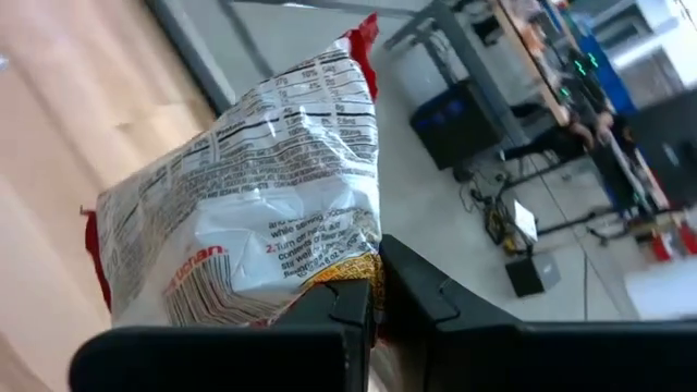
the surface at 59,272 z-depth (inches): 9.6
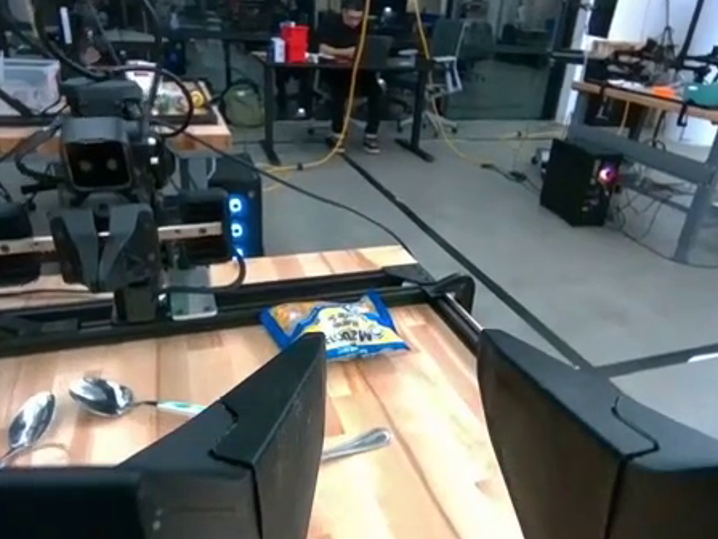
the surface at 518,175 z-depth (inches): 164.7
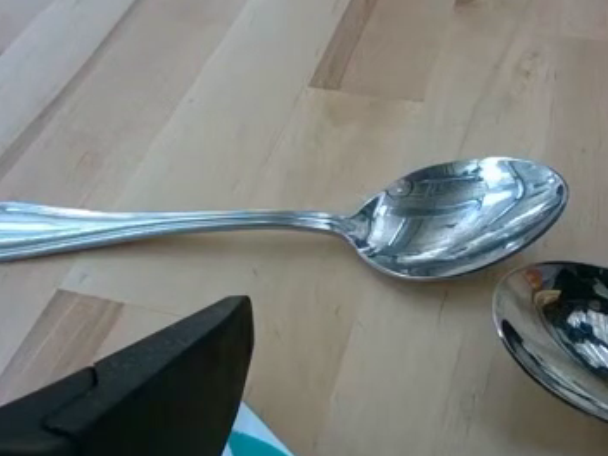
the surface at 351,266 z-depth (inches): 6.4
